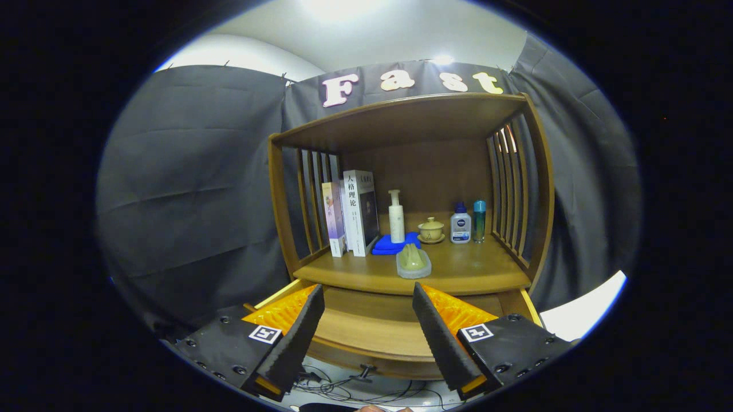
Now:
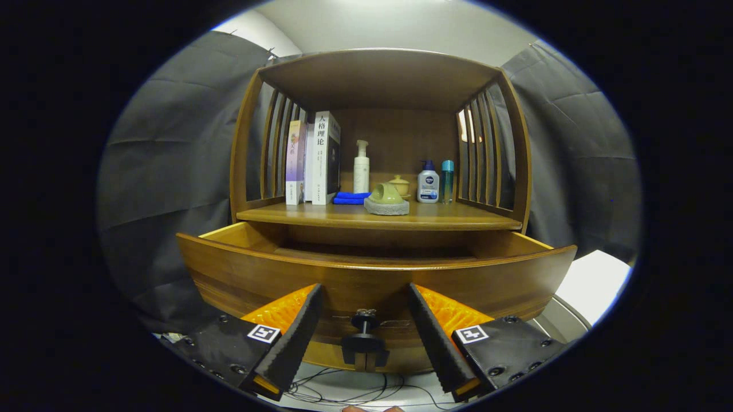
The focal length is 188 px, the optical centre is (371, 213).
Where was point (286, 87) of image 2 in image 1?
[307, 144]
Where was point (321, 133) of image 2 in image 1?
[352, 194]
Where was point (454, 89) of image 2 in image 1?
[479, 122]
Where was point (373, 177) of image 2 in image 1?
[409, 219]
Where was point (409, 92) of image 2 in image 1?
[431, 131]
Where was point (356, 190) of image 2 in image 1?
[393, 238]
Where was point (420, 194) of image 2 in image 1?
[453, 237]
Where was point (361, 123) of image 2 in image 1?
[392, 165]
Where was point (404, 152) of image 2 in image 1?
[438, 190]
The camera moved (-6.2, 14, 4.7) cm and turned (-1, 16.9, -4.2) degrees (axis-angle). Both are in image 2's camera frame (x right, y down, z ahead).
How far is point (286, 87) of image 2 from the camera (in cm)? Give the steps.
Same point in image 1: (307, 144)
Lens distortion: too large to triangulate
Estimated depth: about 34.3 cm
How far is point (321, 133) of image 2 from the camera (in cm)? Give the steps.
Same point in image 1: (352, 194)
Lens distortion: too large to triangulate
Estimated depth: about 39.3 cm
